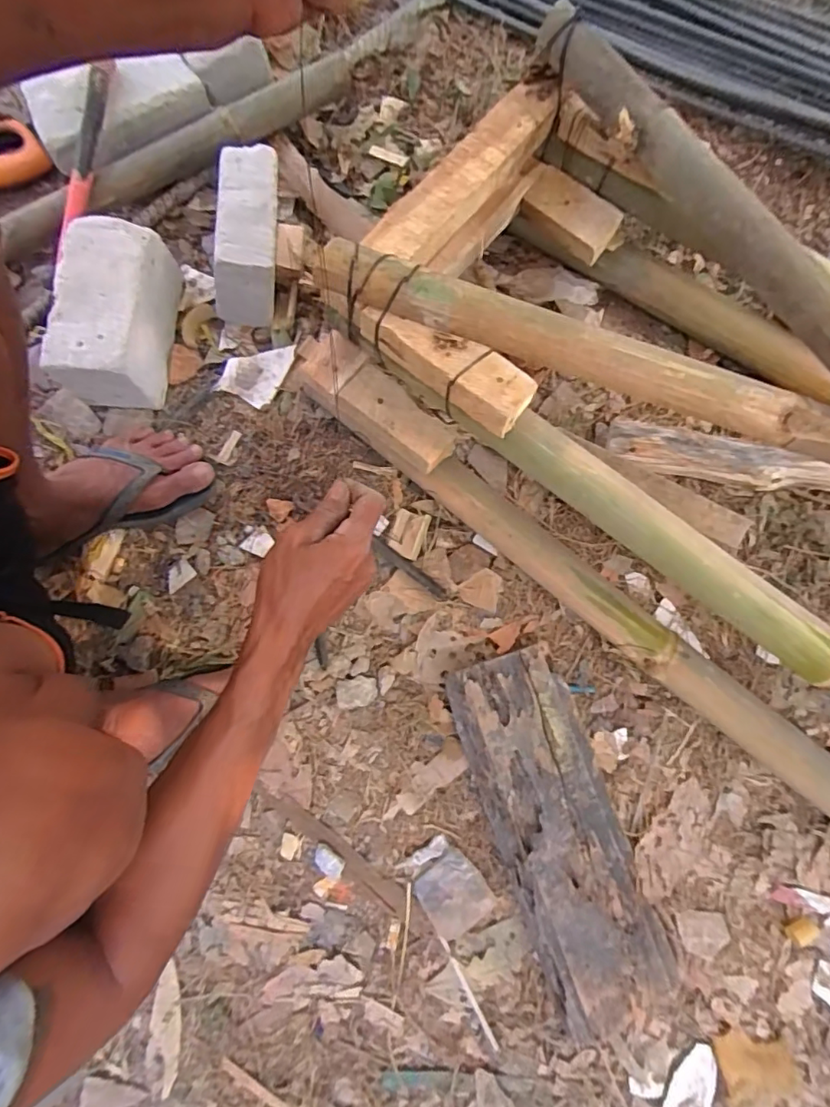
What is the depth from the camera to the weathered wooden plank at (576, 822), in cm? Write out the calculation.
Edges: (481, 662), (626, 1029)
True size across the view ≈ 43.0 cm
Apparent size = √((626 − 481)² + (1029 − 662)²) = 395 px
Focal length ≈ 530 px
Depth = focal length × true size / apparent size = 530 × 43.0 / 395 = 57.7 cm
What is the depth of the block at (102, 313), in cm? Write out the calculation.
Edges: (125, 220), (97, 406)
True size across the view ≈ 23.3 cm
Apparent size = √((125 − 97)² + (406 − 220)²) = 188 px
Depth = focal length × true size / apparent size = 530 × 23.3 / 188 = 65.7 cm
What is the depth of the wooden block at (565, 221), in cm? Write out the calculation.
Edges: (529, 188), (610, 244)
True size across the view ≈ 12.4 cm
Apparent size = √((610 − 529)² + (244 − 188)²) = 98 px
Depth = focal length × true size / apparent size = 530 × 12.4 / 98 = 67.1 cm
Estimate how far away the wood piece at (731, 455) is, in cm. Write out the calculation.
Edges: (606, 440), (829, 478)
True size across the view ≈ 28.8 cm
Apparent size = √((829 − 606)² + (478 − 440)²) = 226 px
Depth = focal length × true size / apparent size = 530 × 28.8 / 226 = 67.5 cm
